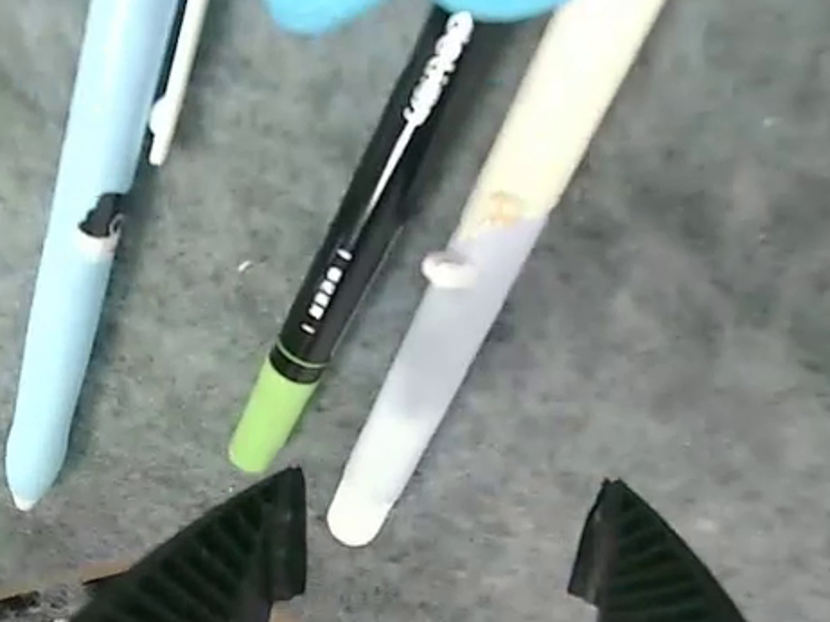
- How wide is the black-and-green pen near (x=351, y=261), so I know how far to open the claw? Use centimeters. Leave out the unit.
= 1.1
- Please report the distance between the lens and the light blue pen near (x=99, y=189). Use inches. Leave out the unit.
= 5.2
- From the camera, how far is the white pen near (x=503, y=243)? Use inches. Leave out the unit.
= 5.3
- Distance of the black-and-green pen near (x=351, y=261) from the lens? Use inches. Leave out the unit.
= 5.5
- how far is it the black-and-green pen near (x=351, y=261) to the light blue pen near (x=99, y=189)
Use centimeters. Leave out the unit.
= 4.2
